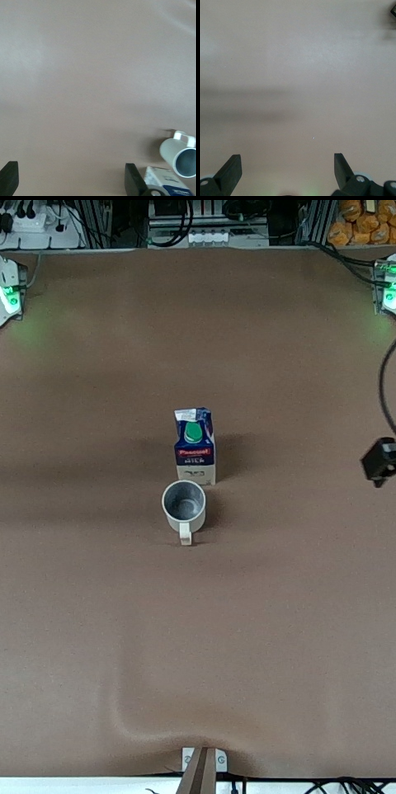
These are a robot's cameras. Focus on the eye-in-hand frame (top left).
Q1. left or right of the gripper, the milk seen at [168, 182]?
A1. right

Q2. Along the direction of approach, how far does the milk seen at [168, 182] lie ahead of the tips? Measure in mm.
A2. 314

